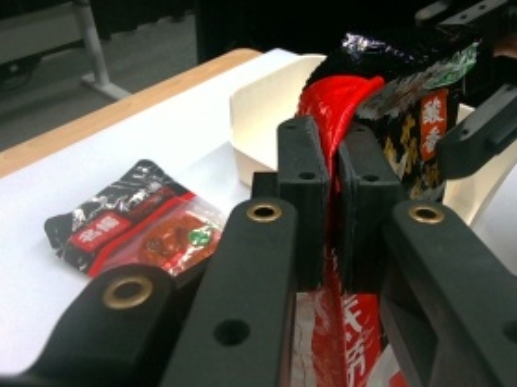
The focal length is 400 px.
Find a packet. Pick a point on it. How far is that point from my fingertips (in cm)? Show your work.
Where the fingertips would meet: at (312, 153), depth ≈ 10.8 cm
Packet: at (145, 223), depth ≈ 33.8 cm
Ahead = object depth − fingertip depth = 33.8 − 10.8 = 23.0 cm
Right of the fingertips ≈ -13.0 cm
Down from the fingertips ≈ 4.9 cm
Distance = √(ahead² + right² + down²) = √(23.0² + (-13.0)² + 4.9²) = 26.9 cm
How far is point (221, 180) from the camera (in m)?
0.408
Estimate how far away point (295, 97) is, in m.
0.433
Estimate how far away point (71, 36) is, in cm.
167.8
